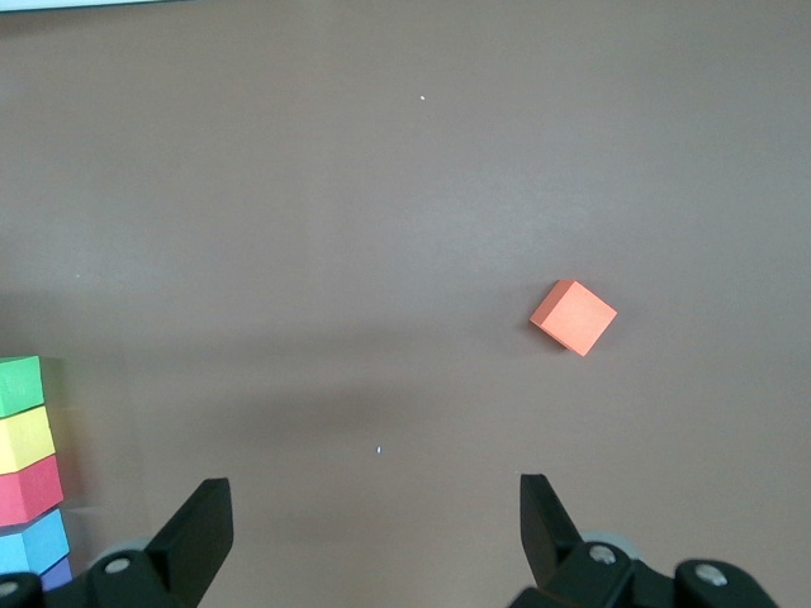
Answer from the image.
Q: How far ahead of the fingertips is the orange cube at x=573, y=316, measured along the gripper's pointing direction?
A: 36.8 cm
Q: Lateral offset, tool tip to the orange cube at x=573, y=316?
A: 19.3 cm to the right
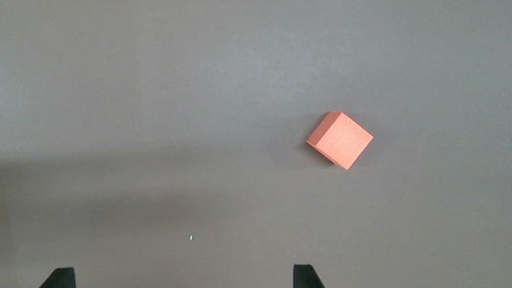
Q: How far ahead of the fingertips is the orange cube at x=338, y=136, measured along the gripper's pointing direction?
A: 36.7 cm
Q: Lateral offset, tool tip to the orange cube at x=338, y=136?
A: 20.0 cm to the right
